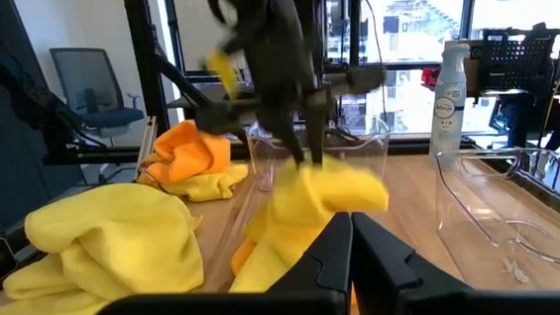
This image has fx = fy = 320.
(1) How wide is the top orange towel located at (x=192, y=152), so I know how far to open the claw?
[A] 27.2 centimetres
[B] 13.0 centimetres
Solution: [B] 13.0 centimetres
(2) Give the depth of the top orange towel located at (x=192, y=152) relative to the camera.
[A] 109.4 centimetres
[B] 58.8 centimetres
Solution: [B] 58.8 centimetres
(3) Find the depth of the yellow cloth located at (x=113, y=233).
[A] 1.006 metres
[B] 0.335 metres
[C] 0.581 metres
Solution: [B] 0.335 metres
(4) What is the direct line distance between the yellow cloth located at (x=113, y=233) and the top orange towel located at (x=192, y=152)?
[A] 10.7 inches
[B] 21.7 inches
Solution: [A] 10.7 inches
